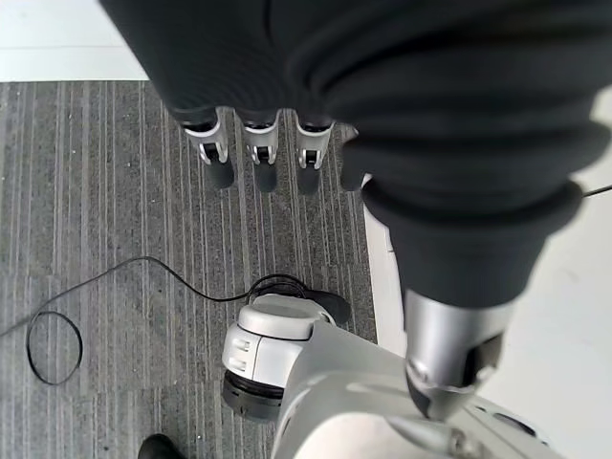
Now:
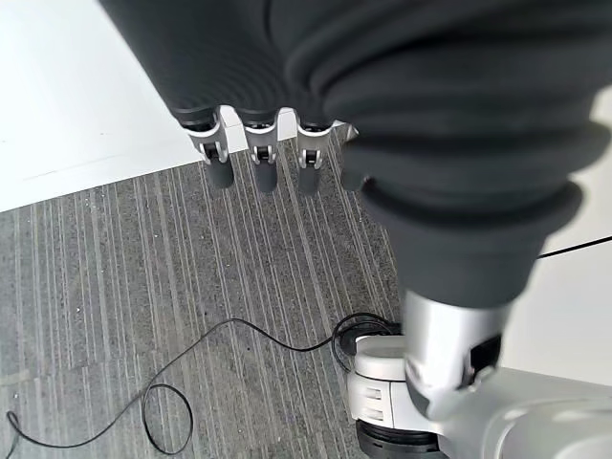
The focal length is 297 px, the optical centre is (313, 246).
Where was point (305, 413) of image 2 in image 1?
[207, 361]
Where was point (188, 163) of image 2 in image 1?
[127, 79]
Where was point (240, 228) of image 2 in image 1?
[174, 164]
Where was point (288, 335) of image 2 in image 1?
[205, 283]
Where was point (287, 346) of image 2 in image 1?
[202, 294]
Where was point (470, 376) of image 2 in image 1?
on the gripper
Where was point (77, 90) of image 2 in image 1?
out of view
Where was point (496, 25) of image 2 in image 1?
on the gripper
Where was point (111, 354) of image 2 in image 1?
[1, 271]
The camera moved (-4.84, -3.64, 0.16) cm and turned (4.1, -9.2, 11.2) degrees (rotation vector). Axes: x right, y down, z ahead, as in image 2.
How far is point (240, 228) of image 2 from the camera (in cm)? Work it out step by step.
Match in image 1: (174, 164)
Lens distortion: small
Corrected for the turn = (174, 164) rotated by (-4.1, 9.2, -11.2) degrees = (220, 212)
Disparity in x = 220 - 240 = -20 px
Pixels from centre = 220 - 313 = -93 px
Depth = (focal length * move right - pixels from centre * move ahead) / disparity = (297 * (-4.84) - (-93) * 0.16) / (-20) = (-1437.48 - (-14.88)) / (-20) = -1422.6 / (-20) = 71.1 cm
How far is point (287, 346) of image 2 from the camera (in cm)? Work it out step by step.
Match in image 1: (202, 294)
Lens distortion: small
Corrected for the turn = (202, 294) rotated by (-4.1, 9.2, -11.2) degrees = (265, 329)
Disparity in x = 265 - 287 = -22 px
Pixels from centre = 265 - 313 = -48 px
Depth = (focal length * move right - pixels from centre * move ahead) / disparity = (297 * (-4.84) - (-48) * 0.16) / (-22) = (-1437.48 - (-7.68)) / (-22) = -1429.8 / (-22) = 65.0 cm
